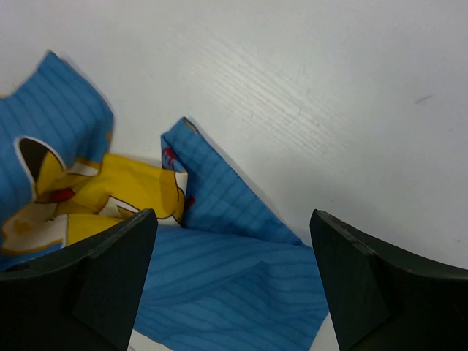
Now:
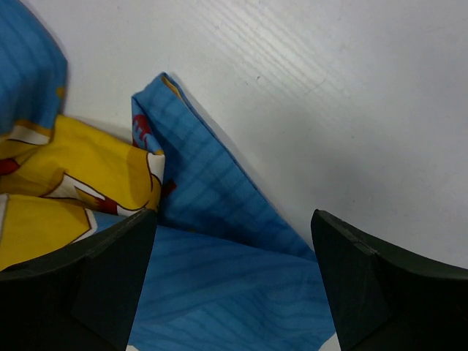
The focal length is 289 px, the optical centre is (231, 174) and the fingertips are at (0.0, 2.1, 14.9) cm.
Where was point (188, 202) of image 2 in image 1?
[205, 211]
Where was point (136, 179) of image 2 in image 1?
[166, 193]
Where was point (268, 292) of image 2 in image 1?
[269, 268]
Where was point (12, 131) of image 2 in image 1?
[72, 167]
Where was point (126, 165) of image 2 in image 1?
[158, 183]
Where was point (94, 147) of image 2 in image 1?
[134, 173]
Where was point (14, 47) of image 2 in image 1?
[79, 106]
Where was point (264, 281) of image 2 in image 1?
[265, 259]
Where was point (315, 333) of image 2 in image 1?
[312, 310]
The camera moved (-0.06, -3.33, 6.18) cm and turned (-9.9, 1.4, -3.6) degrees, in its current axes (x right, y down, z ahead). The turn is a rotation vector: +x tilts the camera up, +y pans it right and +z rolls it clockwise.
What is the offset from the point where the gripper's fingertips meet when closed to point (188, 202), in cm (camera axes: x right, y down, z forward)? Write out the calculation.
In image 1: (205, 211)
Lens distortion: small
Without the rotation = (205, 211) rotated by (9.9, -1.4, 3.6) degrees = (197, 159)
Parallax in y = 159 - 202 = -43 px
Pixels from centre = 159 - 174 = -15 px
Depth = (focal length * move down - pixels from centre * move ahead) / parallax = (289 * (-3.33) - (-15) * 6.18) / (-43) = (-962.37 - (-92.7)) / (-43) = -869.67 / (-43) = 20.2 cm
Right of the camera = (x - centre x) * depth / focal length = (188 - 231) * 20.2 / 289 = -3.0 cm
Down from the camera = (y - centre y) * depth / focal length = (202 - 174) * 20.2 / 289 = 2.0 cm
Offset = (right, down, depth) - fingertips = (-3.0, 2.0, 20.2) - (0.0, 2.1, 14.9) = (-3.0, -0.1, 5.3) cm
Between the fingers? no
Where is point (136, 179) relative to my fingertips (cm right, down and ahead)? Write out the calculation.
In image 1: (166, 193)
Lens distortion: small
Without the rotation = (166, 193) rotated by (9.9, -1.4, 3.6) degrees = (159, 139)
Parallax in y = 139 - 179 = -40 px
Pixels from centre = 139 - 174 = -35 px
Depth = (focal length * move down - pixels from centre * move ahead) / parallax = (289 * (-3.33) - (-35) * 6.18) / (-40) = (-962.37 - (-216.3)) / (-40) = -746.07 / (-40) = 18.7 cm
Right of the camera = (x - centre x) * depth / focal length = (136 - 231) * 18.7 / 289 = -6.1 cm
Down from the camera = (y - centre y) * depth / focal length = (179 - 174) * 18.7 / 289 = 0.3 cm
Offset = (right, down, depth) - fingertips = (-6.1, 0.3, 18.7) - (0.0, 2.1, 14.9) = (-6.1, -1.8, 3.8) cm
Between the fingers? no
